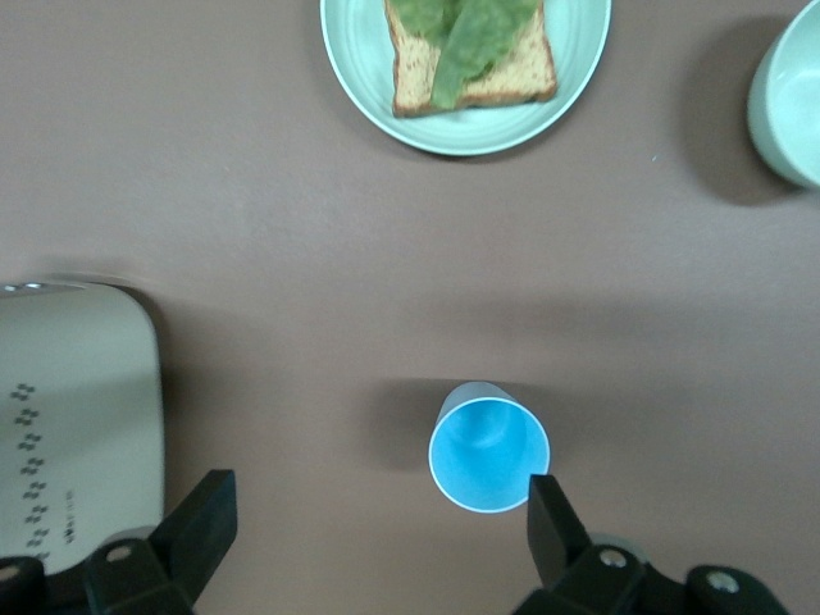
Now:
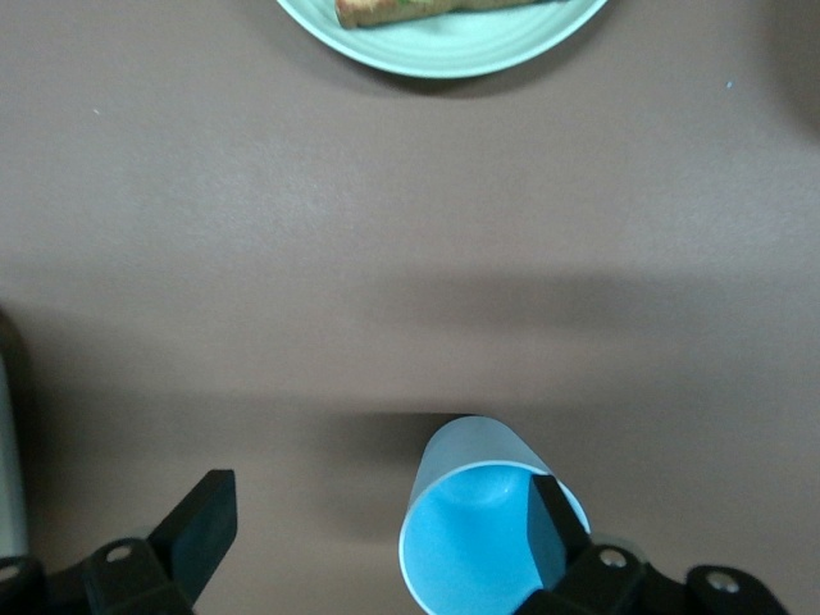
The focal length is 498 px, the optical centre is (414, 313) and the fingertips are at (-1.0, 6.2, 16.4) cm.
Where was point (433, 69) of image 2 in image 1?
[453, 148]
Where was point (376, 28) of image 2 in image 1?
[417, 118]
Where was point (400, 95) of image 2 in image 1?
[432, 162]
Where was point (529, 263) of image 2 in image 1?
[519, 277]
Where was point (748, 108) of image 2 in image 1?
[668, 174]
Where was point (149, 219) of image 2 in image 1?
[257, 241]
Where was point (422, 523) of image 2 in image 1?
[442, 444]
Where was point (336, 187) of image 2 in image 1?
[386, 222]
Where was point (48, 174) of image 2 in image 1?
[190, 208]
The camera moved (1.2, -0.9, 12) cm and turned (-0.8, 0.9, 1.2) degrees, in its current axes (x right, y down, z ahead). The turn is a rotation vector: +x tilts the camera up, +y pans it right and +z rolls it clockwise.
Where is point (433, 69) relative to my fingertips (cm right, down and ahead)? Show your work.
In image 1: (453, 148)
Lens distortion: small
Corrected for the turn = (453, 148) rotated by (0.8, -0.9, -1.2) degrees = (442, 140)
Parallax in y = 140 - 69 = 71 px
Pixels from centre = 140 - 313 = -173 px
Depth = (focal length · move down - pixels from centre · move ahead) / parallax = (498 · (-0.9) - (-173) · 12) / 71 = (-448.2 - (-2076)) / 71 = 1627.8 / 71 = 22.9 cm
Right of the camera = (x - centre x) · depth / focal length = (433 - 414) · 22.9 / 498 = 0.9 cm
Down from the camera = (y - centre y) · depth / focal length = (69 - 313) · 22.9 / 498 = -11.2 cm
From the fingertips = (right, down, depth) - fingertips = (0.9, -11.2, 22.9) - (-1.0, 6.2, 16.4) = (1.9, -17.4, 6.5) cm
Between the fingers? no
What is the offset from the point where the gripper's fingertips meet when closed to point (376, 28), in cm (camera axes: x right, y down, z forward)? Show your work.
In image 1: (417, 118)
Lens distortion: small
Corrected for the turn = (417, 118) rotated by (0.8, -0.9, -1.2) degrees = (405, 110)
Parallax in y = 110 - 28 = 82 px
Pixels from centre = 110 - 313 = -203 px
Depth = (focal length · move down - pixels from centre · move ahead) / parallax = (498 · (-0.9) - (-203) · 12) / 82 = (-448.2 - (-2436)) / 82 = 1987.8 / 82 = 24.2 cm
Right of the camera = (x - centre x) · depth / focal length = (376 - 414) · 24.2 / 498 = -1.8 cm
Down from the camera = (y - centre y) · depth / focal length = (28 - 313) · 24.2 / 498 = -13.8 cm
From the fingertips = (right, down, depth) - fingertips = (-1.8, -13.8, 24.2) - (-1.0, 6.2, 16.4) = (-0.8, -20.0, 7.8) cm
Between the fingers? no
